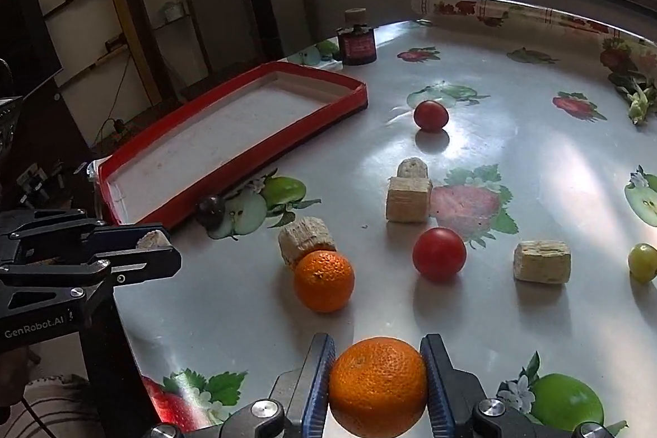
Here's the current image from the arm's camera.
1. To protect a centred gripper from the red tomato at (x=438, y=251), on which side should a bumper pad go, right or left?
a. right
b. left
a.
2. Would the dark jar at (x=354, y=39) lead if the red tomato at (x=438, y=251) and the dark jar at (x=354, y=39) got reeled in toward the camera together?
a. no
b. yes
a.
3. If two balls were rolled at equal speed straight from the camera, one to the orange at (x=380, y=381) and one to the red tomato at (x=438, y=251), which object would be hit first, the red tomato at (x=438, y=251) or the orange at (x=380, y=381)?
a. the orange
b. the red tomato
a.
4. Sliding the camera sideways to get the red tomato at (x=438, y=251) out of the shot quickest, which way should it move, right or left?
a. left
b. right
a.
